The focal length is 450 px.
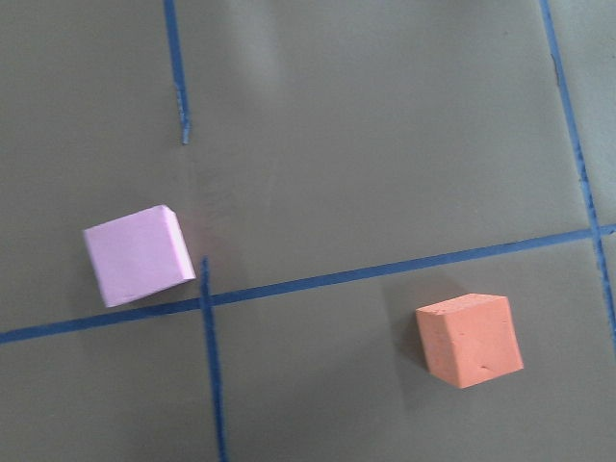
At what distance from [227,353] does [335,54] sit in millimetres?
301

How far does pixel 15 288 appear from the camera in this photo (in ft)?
1.23

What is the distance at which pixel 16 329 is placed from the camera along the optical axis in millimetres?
370

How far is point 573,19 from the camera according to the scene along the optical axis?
1.589 feet

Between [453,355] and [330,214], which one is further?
[330,214]

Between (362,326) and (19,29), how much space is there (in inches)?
16.05

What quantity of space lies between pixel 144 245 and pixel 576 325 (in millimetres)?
416

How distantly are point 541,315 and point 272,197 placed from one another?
11.40 inches

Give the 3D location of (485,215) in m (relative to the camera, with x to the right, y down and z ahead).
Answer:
(0.176, -0.018, 0.445)

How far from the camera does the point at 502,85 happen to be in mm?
462

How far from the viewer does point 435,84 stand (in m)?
0.45

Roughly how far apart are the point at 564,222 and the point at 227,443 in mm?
390

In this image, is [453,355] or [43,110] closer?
[453,355]

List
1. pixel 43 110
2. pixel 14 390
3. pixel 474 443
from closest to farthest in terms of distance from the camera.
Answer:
1. pixel 14 390
2. pixel 43 110
3. pixel 474 443

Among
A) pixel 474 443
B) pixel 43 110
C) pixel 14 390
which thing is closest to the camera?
pixel 14 390

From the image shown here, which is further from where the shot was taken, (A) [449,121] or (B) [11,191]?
(A) [449,121]

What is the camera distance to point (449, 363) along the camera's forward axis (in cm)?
37.6

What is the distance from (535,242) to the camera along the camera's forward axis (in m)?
0.45

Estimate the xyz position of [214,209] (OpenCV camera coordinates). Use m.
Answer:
(-0.085, -0.022, 0.405)

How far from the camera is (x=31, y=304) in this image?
374 millimetres

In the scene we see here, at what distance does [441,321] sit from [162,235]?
236 millimetres

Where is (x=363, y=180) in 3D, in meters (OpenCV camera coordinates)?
(0.053, -0.051, 0.429)

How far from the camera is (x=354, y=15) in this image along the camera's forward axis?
1.460ft
